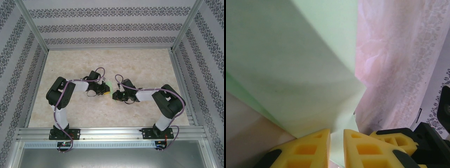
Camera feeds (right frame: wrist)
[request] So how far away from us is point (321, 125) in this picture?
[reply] 86 mm.
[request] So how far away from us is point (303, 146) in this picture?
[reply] 71 mm.
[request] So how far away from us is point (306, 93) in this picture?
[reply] 70 mm.
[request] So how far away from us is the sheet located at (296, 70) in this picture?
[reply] 61 mm.
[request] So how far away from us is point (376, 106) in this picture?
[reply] 157 mm.
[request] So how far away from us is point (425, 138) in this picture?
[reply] 131 mm.
